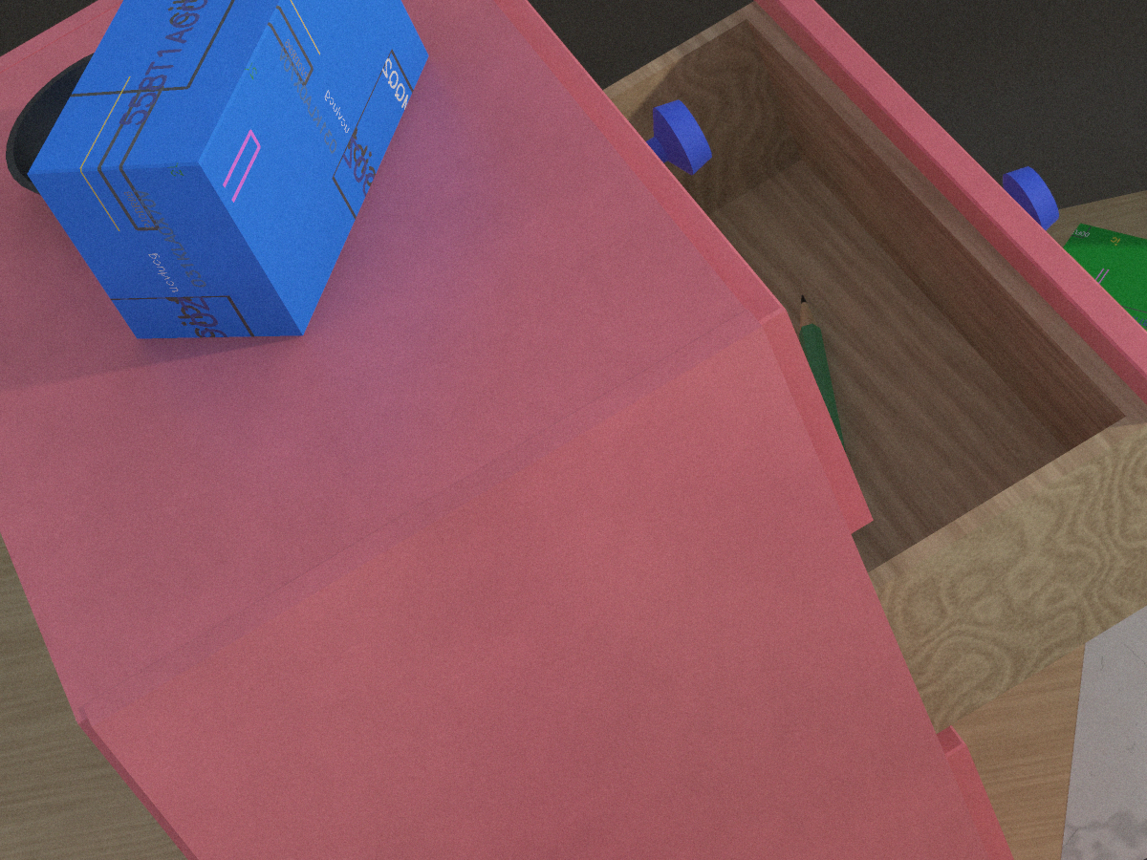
Estimate the distance between the camera and the box @ (x=227, y=155).
Answer:
82.5cm from the camera.
How much distance separates the camera from the surface at (x=1083, y=230)?
Answer:
Approximately 135.8cm.
What is the distance between the camera and the surface at (x=1125, y=199)?
Answer:
Approximately 146.1cm.
So how far away from us is the surface at (x=457, y=578) in this picture?
Answer:
Roughly 80.7cm.
